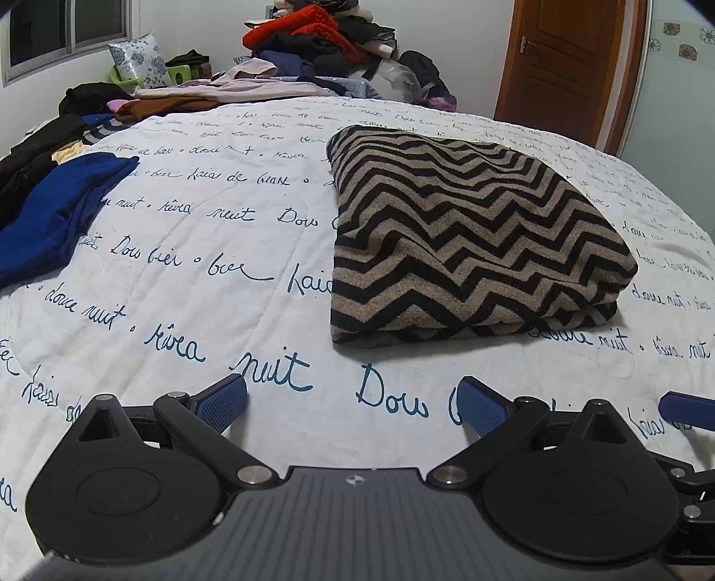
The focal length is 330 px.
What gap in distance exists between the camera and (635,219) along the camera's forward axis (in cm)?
34.5

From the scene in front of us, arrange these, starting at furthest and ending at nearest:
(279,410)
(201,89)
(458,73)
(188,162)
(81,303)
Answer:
(458,73), (201,89), (188,162), (81,303), (279,410)

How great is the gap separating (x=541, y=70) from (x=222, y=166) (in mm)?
2542

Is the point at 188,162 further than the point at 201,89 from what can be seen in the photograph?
No

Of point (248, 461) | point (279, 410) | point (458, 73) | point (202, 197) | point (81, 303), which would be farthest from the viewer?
point (458, 73)

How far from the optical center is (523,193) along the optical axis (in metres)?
0.24

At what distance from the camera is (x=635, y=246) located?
285 millimetres

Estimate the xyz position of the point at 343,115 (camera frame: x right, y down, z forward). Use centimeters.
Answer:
(-1.9, -32.5, 52.6)

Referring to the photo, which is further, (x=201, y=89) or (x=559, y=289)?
(x=201, y=89)

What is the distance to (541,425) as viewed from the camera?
79 millimetres

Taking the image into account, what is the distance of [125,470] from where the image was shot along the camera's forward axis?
0.05 metres

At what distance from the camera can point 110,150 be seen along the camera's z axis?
380mm

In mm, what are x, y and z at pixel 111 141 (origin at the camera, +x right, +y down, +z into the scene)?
(-423, -277, 416)

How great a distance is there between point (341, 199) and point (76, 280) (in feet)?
0.74

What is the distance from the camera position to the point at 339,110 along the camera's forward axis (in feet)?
1.82

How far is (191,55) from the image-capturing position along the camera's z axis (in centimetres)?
190.9

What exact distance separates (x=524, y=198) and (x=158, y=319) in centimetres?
28.5

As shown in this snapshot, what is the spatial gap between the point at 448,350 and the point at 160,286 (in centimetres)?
19.3

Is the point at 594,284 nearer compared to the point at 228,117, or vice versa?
the point at 594,284

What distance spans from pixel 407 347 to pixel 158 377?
0.456 feet

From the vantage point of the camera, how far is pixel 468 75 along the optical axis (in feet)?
6.30

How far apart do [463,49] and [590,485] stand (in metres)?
2.63

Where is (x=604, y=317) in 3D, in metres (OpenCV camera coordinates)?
(0.183, 0.013, 0.193)
